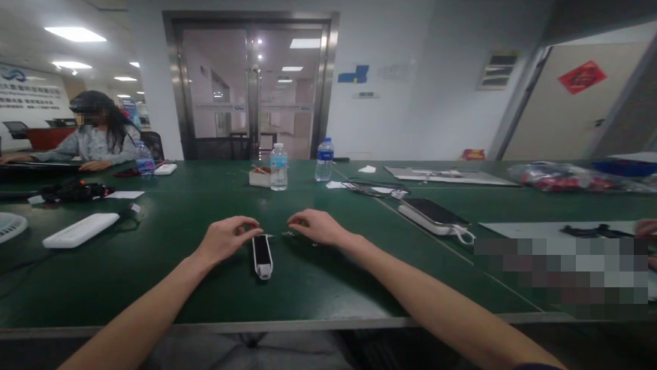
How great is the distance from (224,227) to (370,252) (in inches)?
9.21

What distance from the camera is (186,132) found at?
2751 mm

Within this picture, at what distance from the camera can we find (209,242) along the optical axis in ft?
1.164

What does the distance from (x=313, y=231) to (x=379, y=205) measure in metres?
0.378

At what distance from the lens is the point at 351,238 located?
43.1 centimetres

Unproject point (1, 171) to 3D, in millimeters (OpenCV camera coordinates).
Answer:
(-1272, -70, 638)

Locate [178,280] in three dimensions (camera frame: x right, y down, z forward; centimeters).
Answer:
(-19.6, 17.0, 28.1)

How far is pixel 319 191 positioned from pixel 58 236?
79.7 cm

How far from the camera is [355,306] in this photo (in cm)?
36.6

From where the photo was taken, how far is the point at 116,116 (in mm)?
1162

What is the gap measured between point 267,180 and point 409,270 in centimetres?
60.2

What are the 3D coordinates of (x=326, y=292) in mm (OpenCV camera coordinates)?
(-6, 215, 378)

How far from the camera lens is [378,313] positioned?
0.365 metres

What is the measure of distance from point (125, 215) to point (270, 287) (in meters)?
0.468

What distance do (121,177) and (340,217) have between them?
104.7 centimetres

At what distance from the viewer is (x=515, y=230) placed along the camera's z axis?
2.281ft

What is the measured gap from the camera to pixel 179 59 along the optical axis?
2429mm

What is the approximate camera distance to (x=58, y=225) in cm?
46.8
